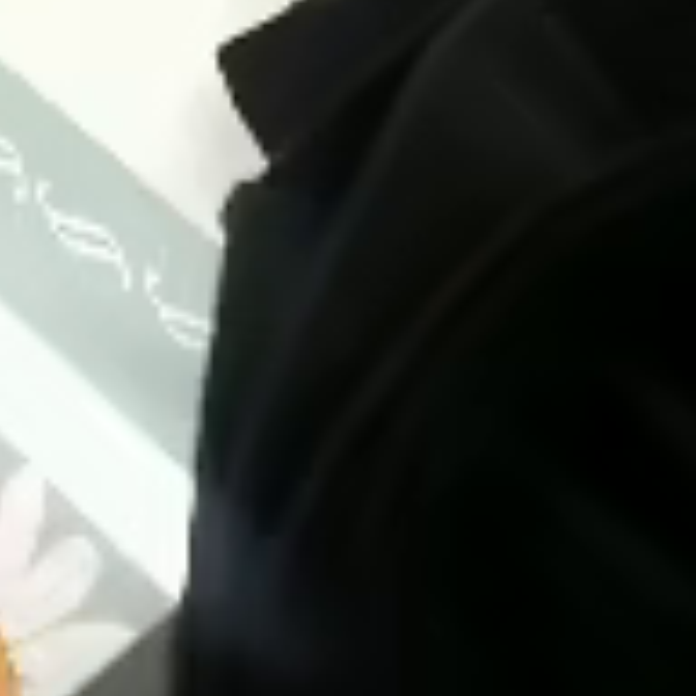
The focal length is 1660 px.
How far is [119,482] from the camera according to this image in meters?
0.38

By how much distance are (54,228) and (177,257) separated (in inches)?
1.58

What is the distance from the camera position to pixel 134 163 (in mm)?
369

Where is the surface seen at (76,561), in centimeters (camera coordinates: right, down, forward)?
(-6.5, 5.1, 39.5)

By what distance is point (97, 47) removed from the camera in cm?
37.2

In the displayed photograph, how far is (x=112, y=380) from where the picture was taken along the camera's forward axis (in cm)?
38.1

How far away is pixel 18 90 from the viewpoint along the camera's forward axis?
0.39 m

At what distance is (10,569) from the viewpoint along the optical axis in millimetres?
410

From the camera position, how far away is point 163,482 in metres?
0.38

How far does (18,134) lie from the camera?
1.282ft

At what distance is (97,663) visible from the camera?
0.40 m

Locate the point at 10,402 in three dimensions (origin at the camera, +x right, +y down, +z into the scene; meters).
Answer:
(-0.083, 0.013, 0.403)

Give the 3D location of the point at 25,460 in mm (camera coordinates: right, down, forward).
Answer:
(-79, 28, 403)
